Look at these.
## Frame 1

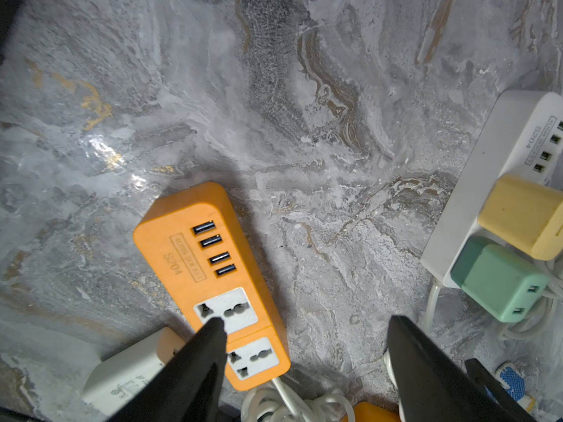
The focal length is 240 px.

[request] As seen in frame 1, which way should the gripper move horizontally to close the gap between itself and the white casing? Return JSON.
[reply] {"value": "left"}
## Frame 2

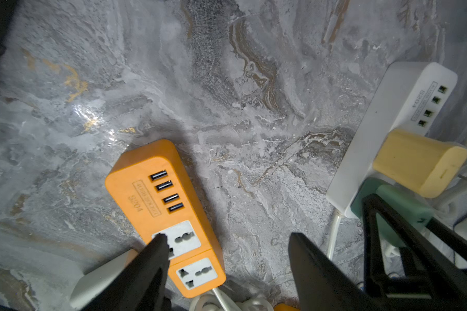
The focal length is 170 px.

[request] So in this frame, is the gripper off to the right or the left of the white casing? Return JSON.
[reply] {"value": "left"}
